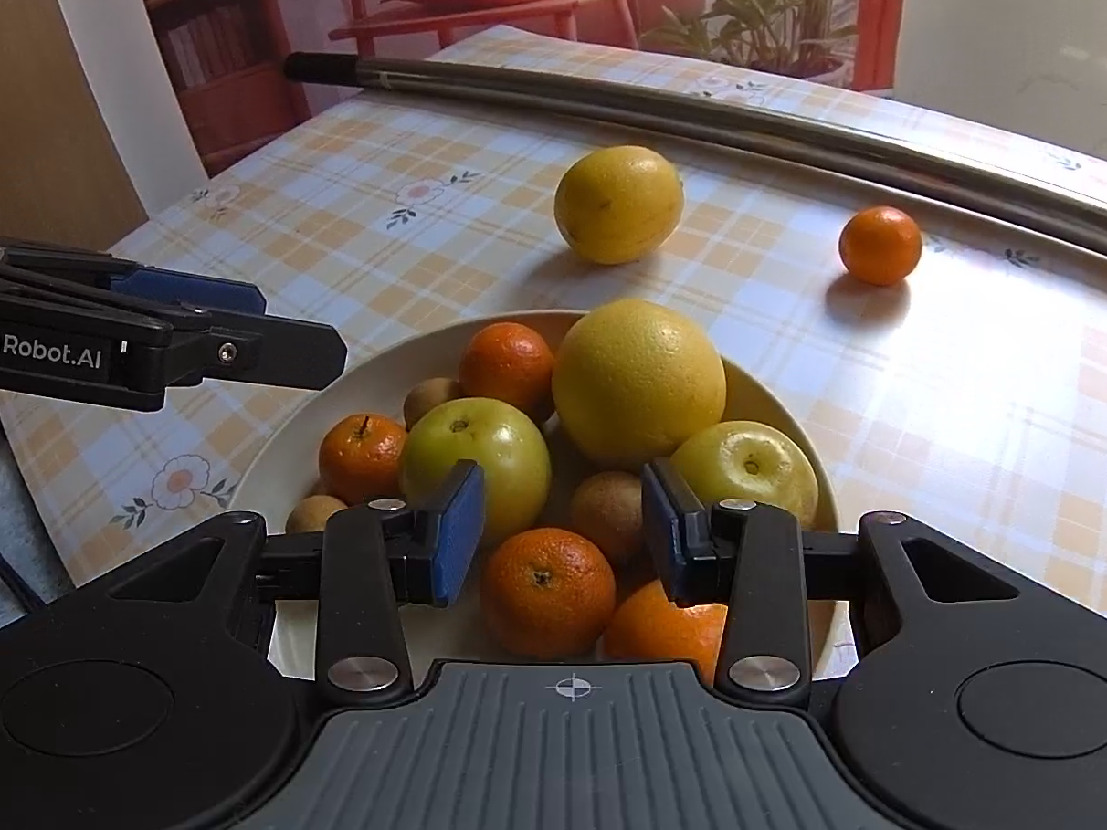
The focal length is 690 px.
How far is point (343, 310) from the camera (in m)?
0.33
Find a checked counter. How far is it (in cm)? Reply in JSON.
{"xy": [1054, 407], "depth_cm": 22.3}
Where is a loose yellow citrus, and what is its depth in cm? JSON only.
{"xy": [617, 204], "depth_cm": 29.5}
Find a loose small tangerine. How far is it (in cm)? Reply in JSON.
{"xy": [880, 245], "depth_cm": 27.8}
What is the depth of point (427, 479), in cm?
19.6
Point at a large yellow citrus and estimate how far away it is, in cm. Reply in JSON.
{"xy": [638, 382], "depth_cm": 20.4}
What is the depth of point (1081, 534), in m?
0.18
